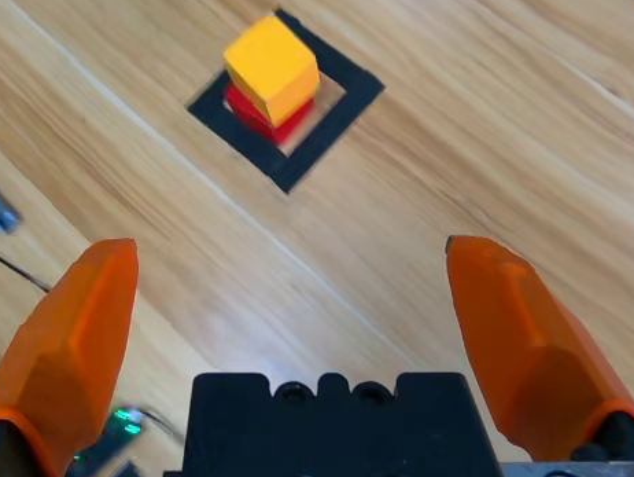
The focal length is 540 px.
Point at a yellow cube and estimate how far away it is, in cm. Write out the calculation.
Pixel: (269, 63)
Edges: (242, 36), (305, 102)
Span in pixels = sqrt((305 - 242)^2 + (102 - 36)^2) = 91 px
Physical span ≈ 5.3 cm
Depth = focal length * physical span / span in pixels = 540 * 5.3 / 91 = 31.5 cm
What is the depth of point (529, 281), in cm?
11.4
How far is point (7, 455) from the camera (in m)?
0.082
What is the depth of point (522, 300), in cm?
11.0
